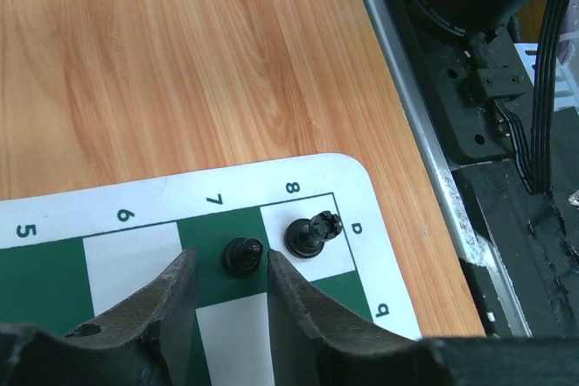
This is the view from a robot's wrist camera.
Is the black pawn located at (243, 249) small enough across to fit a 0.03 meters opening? Yes.
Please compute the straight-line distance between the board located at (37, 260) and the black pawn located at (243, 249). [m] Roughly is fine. Approx. 0.08 meters.
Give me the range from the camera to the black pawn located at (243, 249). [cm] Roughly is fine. Approx. 15 centimeters.
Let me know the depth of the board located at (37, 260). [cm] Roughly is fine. Approx. 14 centimeters.
